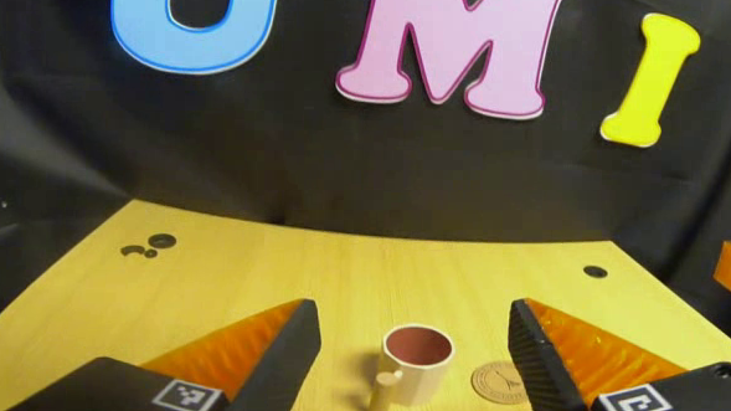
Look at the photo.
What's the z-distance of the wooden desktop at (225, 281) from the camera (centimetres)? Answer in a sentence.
The z-distance from the camera to the wooden desktop at (225, 281) is 59.3 cm.
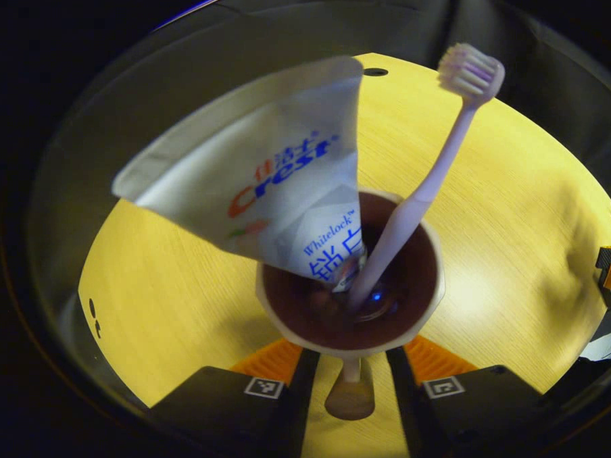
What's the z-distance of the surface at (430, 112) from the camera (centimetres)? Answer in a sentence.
The z-distance from the camera to the surface at (430, 112) is 23.3 cm.
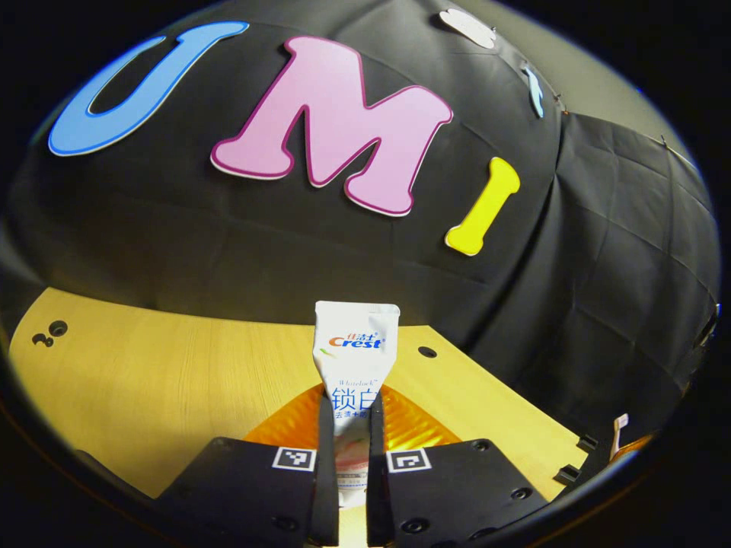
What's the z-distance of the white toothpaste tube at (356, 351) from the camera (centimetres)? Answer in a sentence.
The z-distance from the camera to the white toothpaste tube at (356, 351) is 11.6 cm.
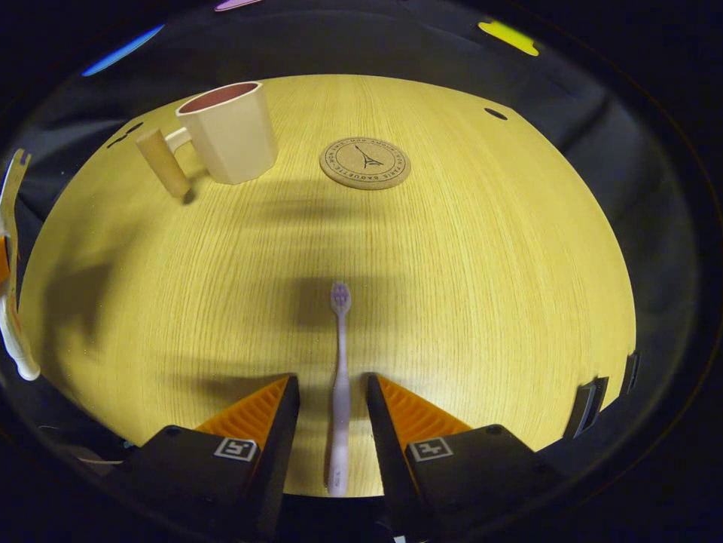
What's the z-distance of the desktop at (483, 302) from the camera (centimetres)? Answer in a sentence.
The z-distance from the camera to the desktop at (483, 302) is 18.3 cm.
